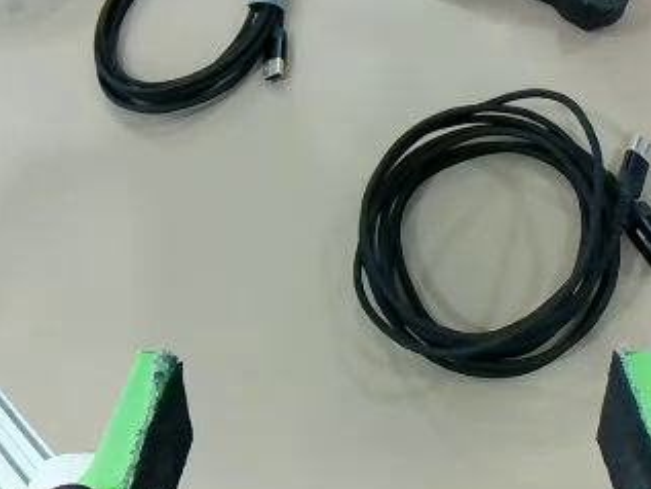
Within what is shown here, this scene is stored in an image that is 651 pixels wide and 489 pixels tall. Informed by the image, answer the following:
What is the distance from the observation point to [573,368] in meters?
0.332

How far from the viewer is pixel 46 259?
0.461 meters

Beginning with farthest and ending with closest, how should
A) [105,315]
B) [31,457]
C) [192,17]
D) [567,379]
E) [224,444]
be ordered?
[31,457] > [192,17] > [105,315] > [224,444] > [567,379]

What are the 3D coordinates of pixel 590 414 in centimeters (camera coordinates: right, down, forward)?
(12.2, 7.9, 32.2)

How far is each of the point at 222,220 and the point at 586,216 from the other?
20.1 centimetres

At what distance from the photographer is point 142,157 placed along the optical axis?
0.458m

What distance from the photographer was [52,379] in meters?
0.429

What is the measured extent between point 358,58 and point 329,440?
21.8 cm

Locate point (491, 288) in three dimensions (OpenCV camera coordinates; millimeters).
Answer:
(82, 22, 358)

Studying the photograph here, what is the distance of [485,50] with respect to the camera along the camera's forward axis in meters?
0.401

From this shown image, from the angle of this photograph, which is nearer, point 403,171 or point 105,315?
point 403,171

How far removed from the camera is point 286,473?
1.187 ft

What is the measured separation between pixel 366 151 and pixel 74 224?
0.196 m

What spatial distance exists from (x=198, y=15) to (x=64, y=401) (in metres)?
0.267

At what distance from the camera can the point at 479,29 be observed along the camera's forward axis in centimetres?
40.7

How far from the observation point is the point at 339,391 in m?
0.367

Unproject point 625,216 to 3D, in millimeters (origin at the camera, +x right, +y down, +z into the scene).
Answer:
(143, -13, 335)

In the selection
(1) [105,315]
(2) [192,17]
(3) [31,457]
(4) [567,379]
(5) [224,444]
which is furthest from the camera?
(3) [31,457]

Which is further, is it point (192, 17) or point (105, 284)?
point (192, 17)

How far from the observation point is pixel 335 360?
37.3 centimetres

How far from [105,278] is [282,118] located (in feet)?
0.473

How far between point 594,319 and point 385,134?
0.504 ft
